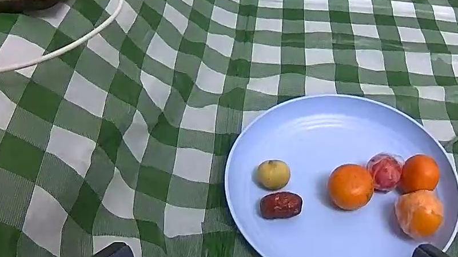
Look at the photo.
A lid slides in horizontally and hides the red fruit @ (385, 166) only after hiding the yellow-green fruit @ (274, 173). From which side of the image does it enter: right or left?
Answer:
left
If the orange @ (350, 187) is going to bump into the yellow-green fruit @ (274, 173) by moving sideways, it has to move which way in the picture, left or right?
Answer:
left
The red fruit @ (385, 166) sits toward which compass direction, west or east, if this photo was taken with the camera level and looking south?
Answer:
west
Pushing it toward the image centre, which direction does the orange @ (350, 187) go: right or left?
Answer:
left
